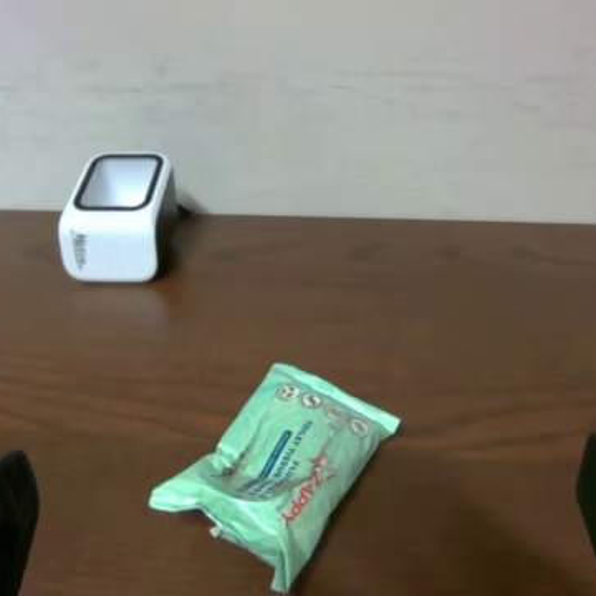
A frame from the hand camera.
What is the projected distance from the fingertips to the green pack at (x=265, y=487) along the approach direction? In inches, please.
4.9in

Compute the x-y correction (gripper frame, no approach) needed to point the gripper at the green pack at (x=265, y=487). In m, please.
0.015m left, 0.119m down

